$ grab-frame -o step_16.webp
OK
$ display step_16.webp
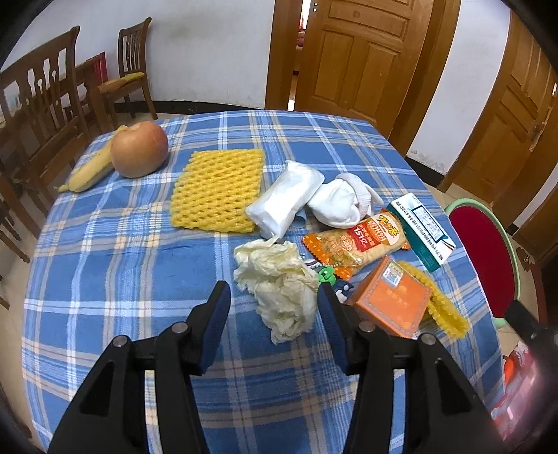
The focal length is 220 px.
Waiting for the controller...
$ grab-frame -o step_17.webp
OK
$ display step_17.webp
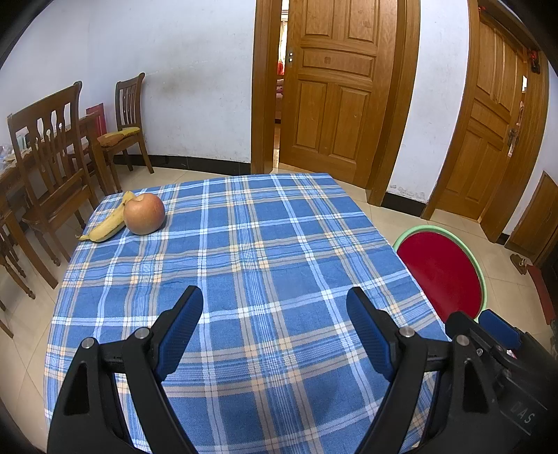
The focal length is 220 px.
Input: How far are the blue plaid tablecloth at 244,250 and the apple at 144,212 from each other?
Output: About 0.169 metres.
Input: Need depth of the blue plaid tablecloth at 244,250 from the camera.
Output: About 0.304 metres.
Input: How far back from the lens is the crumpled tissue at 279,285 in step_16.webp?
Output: About 0.123 metres.
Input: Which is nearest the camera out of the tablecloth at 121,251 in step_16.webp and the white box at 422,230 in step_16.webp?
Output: The tablecloth.
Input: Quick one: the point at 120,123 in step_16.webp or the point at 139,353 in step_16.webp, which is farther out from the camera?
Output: The point at 120,123 in step_16.webp.
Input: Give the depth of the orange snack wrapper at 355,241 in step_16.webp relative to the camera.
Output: About 0.170 metres.
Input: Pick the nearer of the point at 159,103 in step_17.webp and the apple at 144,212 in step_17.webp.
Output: The apple at 144,212 in step_17.webp.
